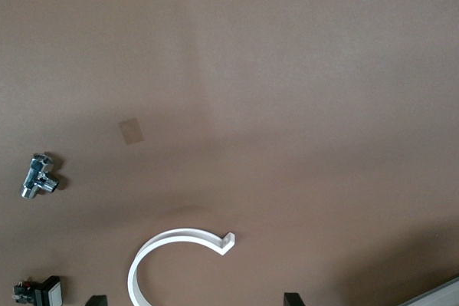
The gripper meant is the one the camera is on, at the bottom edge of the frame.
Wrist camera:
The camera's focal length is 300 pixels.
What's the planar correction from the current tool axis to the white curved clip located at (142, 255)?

left: 90 mm, down: 52 mm

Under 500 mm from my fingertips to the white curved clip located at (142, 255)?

yes

